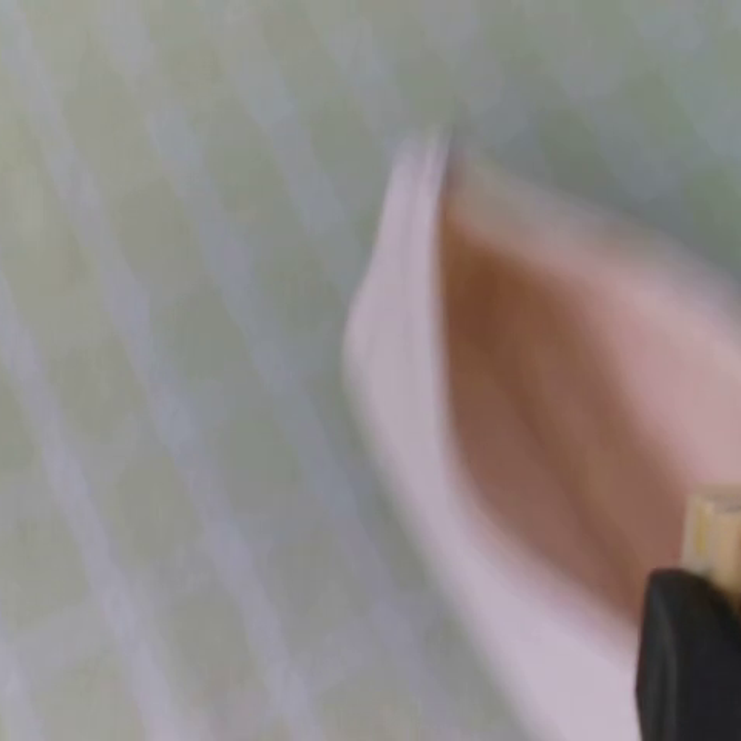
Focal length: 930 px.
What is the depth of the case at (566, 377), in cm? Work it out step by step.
Physical size ≈ 15.9 cm
Edges: (433, 572), (658, 244)
Apparent size = sqrt((658 - 433)^2 + (572 - 244)^2) = 398 px
Depth = focal length * physical size / apparent size = 930 * 15.9 / 398 = 37.2 cm
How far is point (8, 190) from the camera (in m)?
0.373
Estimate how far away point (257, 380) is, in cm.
35.4
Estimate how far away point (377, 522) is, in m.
0.338
